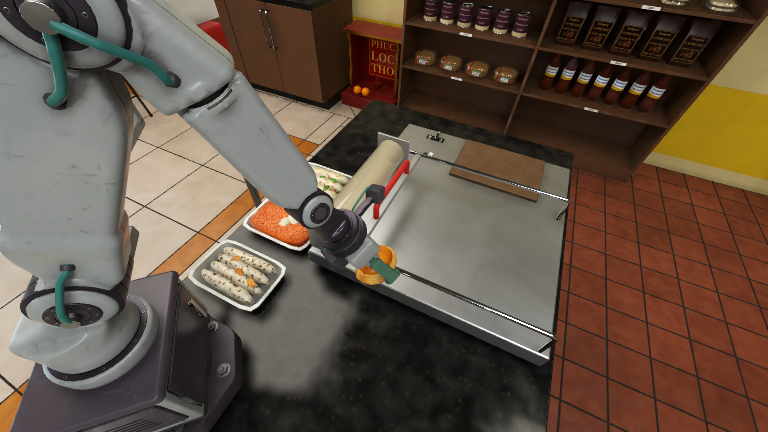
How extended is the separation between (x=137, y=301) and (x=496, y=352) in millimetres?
653

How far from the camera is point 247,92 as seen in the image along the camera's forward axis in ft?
0.81

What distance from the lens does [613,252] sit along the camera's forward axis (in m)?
1.94

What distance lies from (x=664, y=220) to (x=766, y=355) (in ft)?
2.98

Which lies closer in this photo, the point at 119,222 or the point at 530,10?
the point at 119,222

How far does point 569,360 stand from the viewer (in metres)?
1.49

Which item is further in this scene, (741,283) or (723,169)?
(723,169)

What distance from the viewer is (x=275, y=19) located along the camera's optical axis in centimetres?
248.0

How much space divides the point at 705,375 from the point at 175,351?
2.21m

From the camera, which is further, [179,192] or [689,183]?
[689,183]

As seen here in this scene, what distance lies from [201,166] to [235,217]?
679 millimetres

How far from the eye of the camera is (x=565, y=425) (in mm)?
1313

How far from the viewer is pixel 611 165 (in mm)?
2350

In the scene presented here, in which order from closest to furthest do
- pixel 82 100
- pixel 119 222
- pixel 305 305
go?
pixel 82 100
pixel 119 222
pixel 305 305

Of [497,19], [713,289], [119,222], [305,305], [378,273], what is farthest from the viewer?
[497,19]

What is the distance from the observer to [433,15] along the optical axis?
7.553ft

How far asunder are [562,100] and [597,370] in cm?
179.5

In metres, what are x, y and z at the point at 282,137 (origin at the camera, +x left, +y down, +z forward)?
(0.097, -0.075, 0.287)

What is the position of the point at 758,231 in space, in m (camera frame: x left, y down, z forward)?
(-2.606, 0.108, 2.094)

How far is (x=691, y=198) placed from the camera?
7.534 ft

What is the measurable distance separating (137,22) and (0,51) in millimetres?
73

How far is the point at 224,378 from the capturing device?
1.807ft

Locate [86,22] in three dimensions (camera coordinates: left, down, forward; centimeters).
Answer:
(16.5, -10.7, 16.7)
